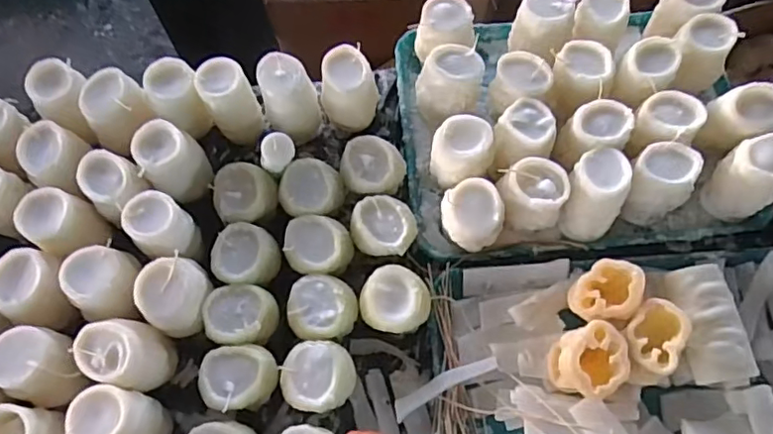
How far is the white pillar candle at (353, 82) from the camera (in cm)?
71.9
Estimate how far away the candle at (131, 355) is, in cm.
59.2
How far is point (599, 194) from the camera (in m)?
0.629
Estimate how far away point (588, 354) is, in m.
0.545
